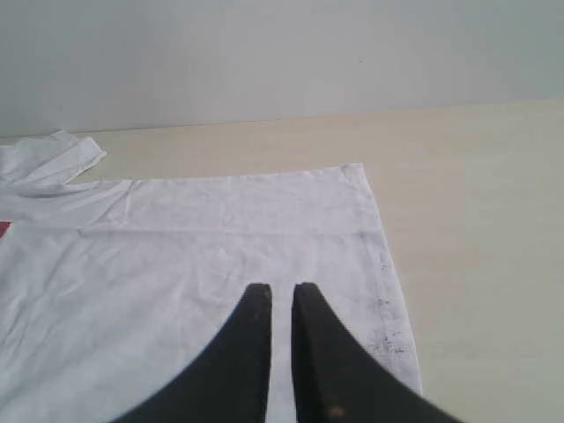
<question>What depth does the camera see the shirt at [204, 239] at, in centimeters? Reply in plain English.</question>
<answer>The shirt at [204, 239] appears at a camera distance of 43.7 cm.</answer>
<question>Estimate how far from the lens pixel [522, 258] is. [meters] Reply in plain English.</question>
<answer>From the viewpoint of this photo, pixel [522, 258] is 0.389 m away.</answer>
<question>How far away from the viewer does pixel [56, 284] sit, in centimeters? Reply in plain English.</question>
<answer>The range from the camera to pixel [56, 284] is 39.7 cm.</answer>
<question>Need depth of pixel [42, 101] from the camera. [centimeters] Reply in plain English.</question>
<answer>Pixel [42, 101] lies at roughly 65.4 cm from the camera.</answer>
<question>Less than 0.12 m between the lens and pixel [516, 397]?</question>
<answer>no</answer>
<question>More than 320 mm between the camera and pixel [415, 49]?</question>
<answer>yes</answer>
